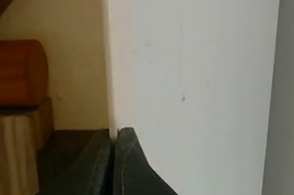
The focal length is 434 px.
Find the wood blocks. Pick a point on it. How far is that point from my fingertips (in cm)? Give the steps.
Where the fingertips would meet: at (116, 137), depth ≈ 14.9 cm
Wood blocks: at (4, 74), depth ≈ 16.3 cm
Forward = object depth − fingertip depth = 16.3 − 14.9 = 1.4 cm
Right of the fingertips ≈ -4.2 cm
Down from the fingertips ≈ -2.2 cm
Total distance = √(forward² + right² + down²) = √(1.4² + (-4.2)² + (-2.2)²) = 4.9 cm
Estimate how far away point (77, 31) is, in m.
0.180
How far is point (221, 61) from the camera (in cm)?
36.9
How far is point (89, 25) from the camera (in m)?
0.179
